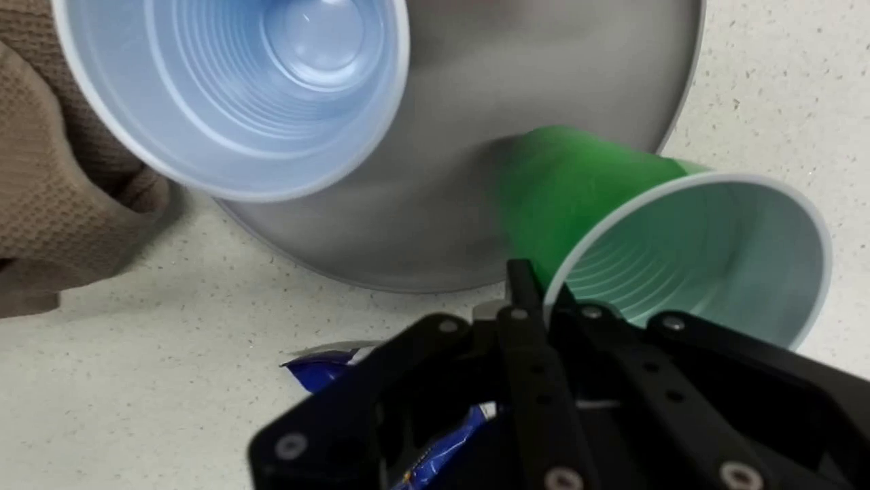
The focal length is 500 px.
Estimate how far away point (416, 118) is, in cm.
26.1
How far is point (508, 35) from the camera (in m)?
0.245
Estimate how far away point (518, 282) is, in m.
0.150
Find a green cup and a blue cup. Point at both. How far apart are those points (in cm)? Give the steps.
Green cup: pixel (565, 184), depth ≈ 16.9 cm
Blue cup: pixel (272, 89), depth ≈ 22.2 cm
Offset across the image ≈ 12.7 cm
Depth offset = 22.2 - 16.9 = 5.3 cm
Distance = √(offset across the image² + depth offset²) = √(12.7² + 5.3²) = 13.8 cm
